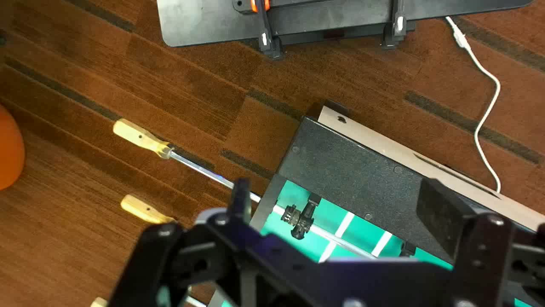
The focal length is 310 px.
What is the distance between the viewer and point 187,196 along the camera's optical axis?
1750 millimetres

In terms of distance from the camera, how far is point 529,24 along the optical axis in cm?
123.3

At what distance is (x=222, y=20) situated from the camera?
1.814 feet

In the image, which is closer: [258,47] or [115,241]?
[258,47]

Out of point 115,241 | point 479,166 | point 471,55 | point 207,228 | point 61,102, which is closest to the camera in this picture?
point 207,228

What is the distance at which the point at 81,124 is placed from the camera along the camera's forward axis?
70.43 inches

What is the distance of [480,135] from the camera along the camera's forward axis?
1370 mm

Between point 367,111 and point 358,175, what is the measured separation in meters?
0.947

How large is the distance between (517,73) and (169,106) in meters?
1.594

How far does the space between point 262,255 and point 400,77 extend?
1.432 meters

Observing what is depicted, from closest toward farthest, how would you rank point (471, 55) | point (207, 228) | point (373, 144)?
point (207, 228), point (373, 144), point (471, 55)

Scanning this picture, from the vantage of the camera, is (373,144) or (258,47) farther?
(258,47)

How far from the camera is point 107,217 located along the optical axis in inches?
75.52

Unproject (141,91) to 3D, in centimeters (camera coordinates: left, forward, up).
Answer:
(70.6, 165.6, 33.4)

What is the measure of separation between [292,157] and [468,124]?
1.151 m

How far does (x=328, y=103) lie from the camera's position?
1447 mm

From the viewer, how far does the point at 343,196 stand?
56.0 cm

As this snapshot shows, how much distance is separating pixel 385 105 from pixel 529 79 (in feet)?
1.856

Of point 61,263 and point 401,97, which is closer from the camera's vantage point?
point 401,97

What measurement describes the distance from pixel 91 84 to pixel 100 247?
40.11 inches

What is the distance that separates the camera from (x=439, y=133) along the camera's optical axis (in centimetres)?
139.3

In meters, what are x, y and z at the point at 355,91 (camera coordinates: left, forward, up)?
(-0.362, 1.410, 0.285)

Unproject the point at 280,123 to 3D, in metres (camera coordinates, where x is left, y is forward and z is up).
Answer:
(-0.026, 1.520, 0.150)
